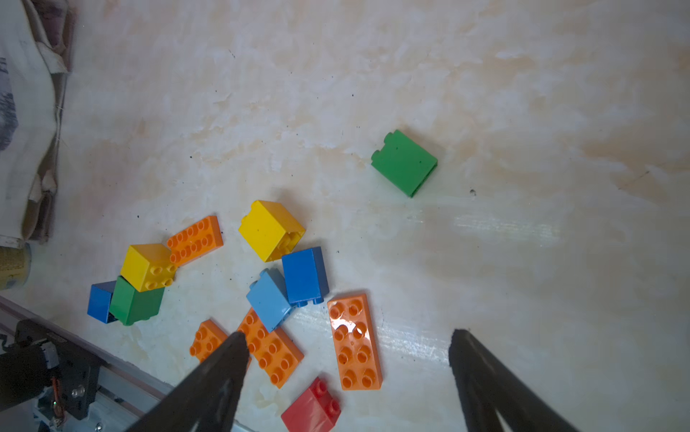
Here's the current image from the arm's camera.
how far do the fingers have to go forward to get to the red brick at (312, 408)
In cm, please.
4.3 centimetres or so.
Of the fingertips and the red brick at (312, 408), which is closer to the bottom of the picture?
The red brick at (312, 408) is nearer the bottom of the picture than the fingertips.
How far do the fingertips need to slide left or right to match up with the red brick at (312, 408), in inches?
1.1 inches left, roughly.
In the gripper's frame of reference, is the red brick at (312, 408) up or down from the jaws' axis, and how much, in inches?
In the tool frame, the vertical correction needed to align with the red brick at (312, 408) is 5.1 inches down.
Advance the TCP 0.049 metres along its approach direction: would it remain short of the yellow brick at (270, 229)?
yes
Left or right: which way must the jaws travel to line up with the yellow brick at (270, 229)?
For the yellow brick at (270, 229), it's left.
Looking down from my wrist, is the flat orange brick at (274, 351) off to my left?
yes
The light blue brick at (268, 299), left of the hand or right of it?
For the light blue brick at (268, 299), it's left.
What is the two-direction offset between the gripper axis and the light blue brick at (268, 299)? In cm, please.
Aligning the claw with the light blue brick at (268, 299) in the end effector's frame takes 7.0 centimetres left and 7.4 centimetres down.
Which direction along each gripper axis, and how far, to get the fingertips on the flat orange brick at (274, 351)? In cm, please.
You'd move 6.5 centimetres left, 11.2 centimetres down and 7.5 centimetres forward.
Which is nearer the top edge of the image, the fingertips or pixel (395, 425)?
The fingertips are nearer the top of the image than pixel (395, 425).
